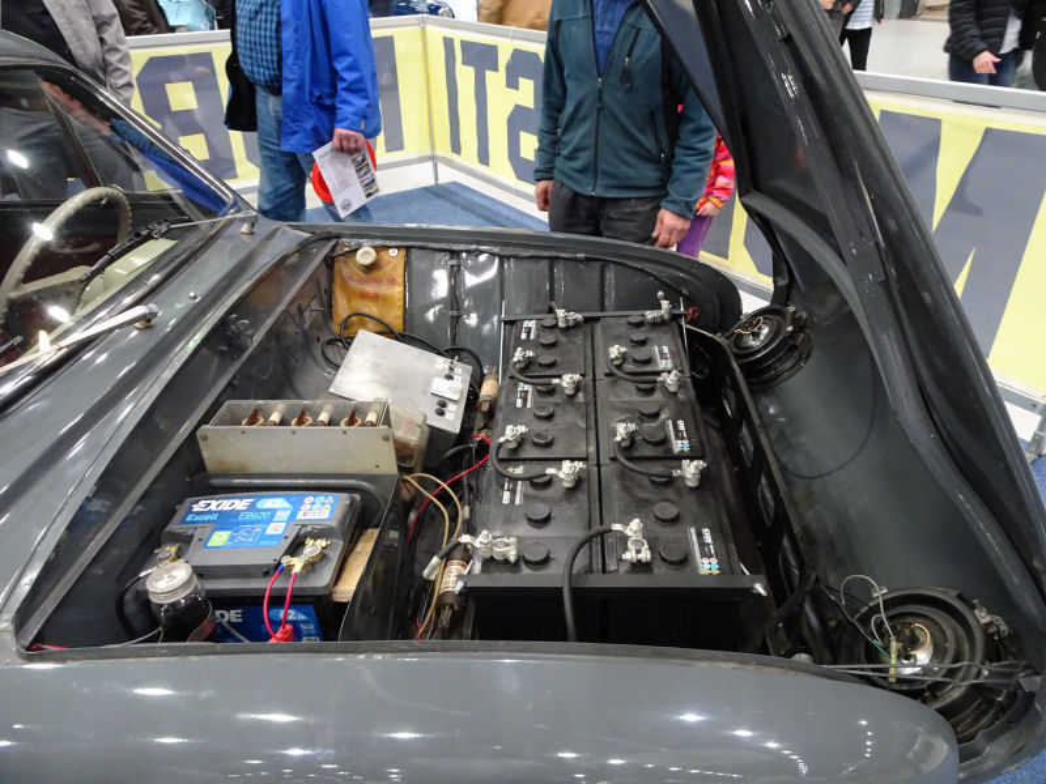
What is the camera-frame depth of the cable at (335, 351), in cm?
170.0
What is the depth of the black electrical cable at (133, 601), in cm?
92.0
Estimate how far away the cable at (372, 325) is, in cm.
173.0
